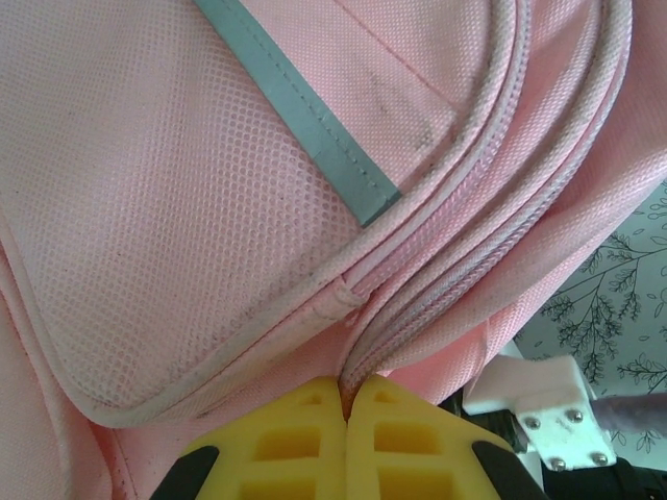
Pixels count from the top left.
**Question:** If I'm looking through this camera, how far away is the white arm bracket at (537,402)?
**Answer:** around 12.5 cm

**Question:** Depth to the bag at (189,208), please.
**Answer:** around 9.8 cm

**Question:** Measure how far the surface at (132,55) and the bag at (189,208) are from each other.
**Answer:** around 5.0 cm

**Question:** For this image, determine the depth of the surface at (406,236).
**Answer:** around 8.3 cm

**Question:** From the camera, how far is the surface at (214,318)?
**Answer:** around 9.2 cm

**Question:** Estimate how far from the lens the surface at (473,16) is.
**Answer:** around 8.3 cm

